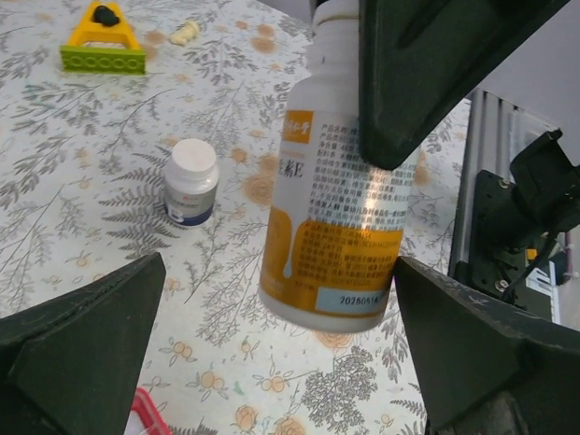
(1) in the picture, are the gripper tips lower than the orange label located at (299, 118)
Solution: Yes.
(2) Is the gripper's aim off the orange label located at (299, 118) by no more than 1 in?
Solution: No
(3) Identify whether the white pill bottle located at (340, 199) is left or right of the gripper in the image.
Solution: I'm going with right.
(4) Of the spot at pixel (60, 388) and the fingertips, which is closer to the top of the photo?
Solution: The fingertips are nearer the top of the photo than the spot at pixel (60, 388).
